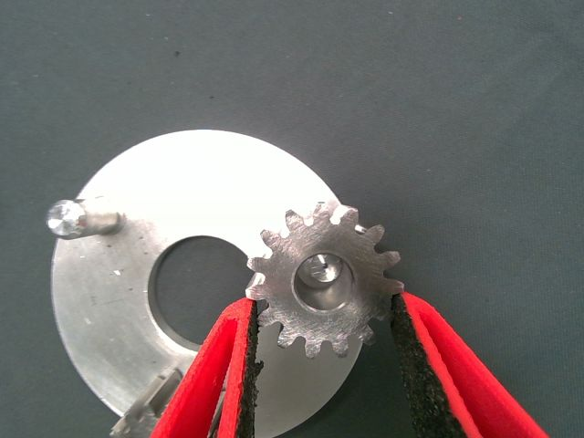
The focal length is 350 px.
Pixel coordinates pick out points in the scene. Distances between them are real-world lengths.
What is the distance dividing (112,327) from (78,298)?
0.019 m

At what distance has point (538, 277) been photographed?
14.5cm

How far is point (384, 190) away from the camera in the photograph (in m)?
0.146

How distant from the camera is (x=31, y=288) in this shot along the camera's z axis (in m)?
0.157

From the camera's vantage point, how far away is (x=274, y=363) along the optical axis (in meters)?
0.148

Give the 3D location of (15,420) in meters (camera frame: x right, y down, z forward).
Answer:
(-0.130, 0.091, 0.163)

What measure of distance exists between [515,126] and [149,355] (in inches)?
7.09

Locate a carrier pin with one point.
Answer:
[320, 270]

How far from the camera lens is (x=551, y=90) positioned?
13.9cm

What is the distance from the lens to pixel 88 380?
0.501 ft

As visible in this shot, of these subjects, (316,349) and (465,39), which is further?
(465,39)

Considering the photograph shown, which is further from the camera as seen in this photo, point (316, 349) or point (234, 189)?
point (234, 189)

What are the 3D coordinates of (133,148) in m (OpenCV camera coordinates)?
(-0.066, -0.032, 0.144)

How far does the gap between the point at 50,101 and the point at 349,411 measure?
0.189 metres

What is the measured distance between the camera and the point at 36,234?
15.5cm

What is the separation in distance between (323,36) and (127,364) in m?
0.162

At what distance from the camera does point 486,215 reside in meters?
0.144
